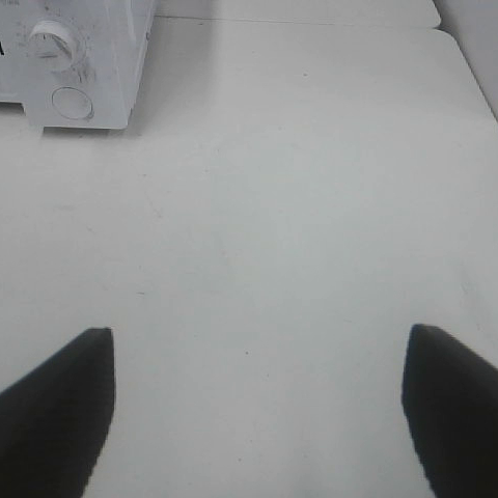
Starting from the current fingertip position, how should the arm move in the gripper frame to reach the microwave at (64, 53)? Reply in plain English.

Relative to the gripper's fingertips, the microwave at (64, 53) is positioned 15.1 cm left, 5.4 cm up and 34.8 cm forward.

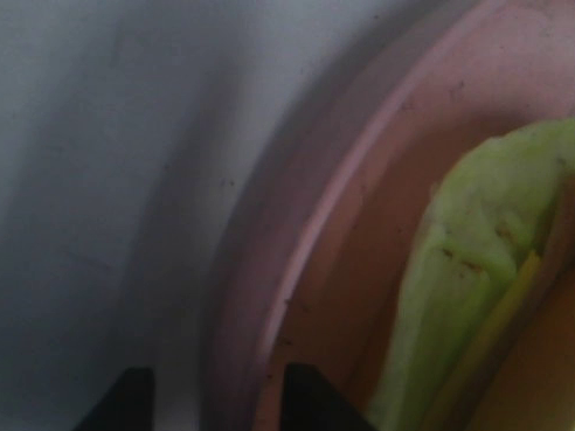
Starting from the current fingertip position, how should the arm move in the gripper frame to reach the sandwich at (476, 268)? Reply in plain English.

Relative to the gripper's fingertips, the sandwich at (476, 268) is positioned 6.1 cm right, 2.0 cm up and 2.6 cm forward.

